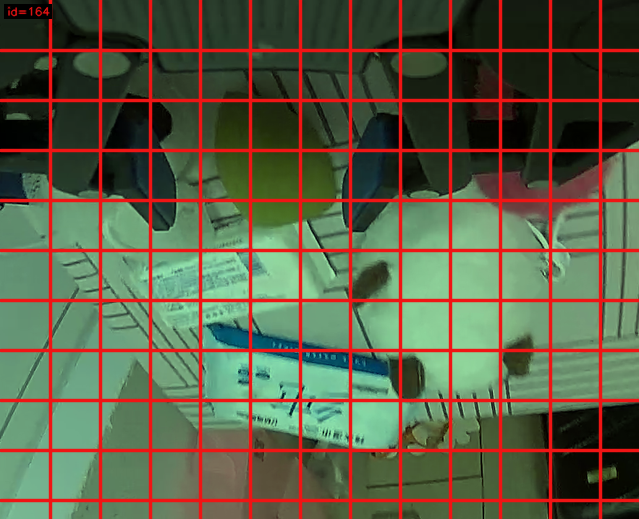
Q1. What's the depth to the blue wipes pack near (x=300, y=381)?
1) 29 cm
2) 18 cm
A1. 1)

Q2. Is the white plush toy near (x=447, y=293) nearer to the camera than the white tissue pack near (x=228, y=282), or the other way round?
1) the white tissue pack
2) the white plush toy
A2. 2)

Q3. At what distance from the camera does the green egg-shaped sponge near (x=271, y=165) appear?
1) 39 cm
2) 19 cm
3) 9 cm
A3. 2)

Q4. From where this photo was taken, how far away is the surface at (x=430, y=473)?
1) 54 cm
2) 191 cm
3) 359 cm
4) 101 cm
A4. 4)

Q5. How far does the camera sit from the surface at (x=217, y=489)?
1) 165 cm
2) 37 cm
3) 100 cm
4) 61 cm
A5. 4)

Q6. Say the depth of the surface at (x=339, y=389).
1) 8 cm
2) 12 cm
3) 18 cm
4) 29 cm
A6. 4)

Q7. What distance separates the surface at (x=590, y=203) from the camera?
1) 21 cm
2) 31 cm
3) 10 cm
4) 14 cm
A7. 1)

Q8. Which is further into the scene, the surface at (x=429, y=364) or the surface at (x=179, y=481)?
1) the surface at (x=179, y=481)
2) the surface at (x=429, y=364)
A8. 1)

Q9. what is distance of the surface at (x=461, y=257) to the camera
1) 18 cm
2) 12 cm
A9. 1)

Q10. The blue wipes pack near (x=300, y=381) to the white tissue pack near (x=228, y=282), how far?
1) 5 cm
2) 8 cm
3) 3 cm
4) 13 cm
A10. 2)

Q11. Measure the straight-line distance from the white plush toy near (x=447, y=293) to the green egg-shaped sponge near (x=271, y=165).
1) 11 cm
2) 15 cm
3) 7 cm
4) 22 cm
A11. 3)

